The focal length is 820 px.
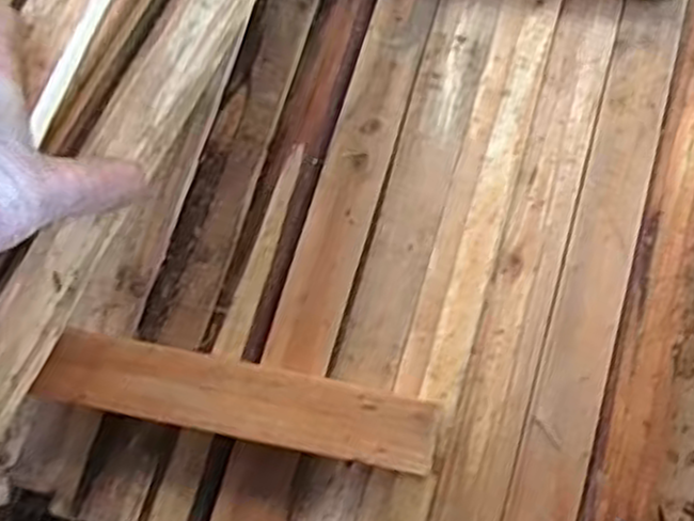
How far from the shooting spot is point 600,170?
509 millimetres

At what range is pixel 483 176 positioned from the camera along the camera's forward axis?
0.522m

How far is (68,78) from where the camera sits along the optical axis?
482mm

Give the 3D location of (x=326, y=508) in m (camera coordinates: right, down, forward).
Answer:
(-0.010, 0.145, 0.492)

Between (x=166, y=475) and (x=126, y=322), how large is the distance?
0.319 feet

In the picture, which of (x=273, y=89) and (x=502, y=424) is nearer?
(x=502, y=424)

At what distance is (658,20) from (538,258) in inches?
7.38

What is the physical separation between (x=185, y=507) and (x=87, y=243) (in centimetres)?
16.5

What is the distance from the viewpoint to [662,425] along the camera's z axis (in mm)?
463

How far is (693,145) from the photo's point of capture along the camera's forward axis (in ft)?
1.645

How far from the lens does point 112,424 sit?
52.6cm

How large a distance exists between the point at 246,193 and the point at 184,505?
0.639ft

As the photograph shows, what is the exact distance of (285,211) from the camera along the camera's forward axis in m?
0.543

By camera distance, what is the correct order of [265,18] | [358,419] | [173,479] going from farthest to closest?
[265,18], [173,479], [358,419]

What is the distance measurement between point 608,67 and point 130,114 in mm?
300

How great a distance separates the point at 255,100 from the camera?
1.862ft

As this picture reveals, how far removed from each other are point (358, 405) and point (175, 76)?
22.0cm

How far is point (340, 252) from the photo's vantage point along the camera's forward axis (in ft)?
1.723

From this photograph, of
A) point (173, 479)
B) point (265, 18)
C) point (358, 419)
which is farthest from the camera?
point (265, 18)

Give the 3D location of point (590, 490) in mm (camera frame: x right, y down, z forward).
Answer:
(142, 134, 462)

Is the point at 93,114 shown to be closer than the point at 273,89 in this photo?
Yes

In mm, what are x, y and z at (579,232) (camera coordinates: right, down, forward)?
(148, -18, 503)

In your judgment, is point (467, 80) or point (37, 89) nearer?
point (37, 89)
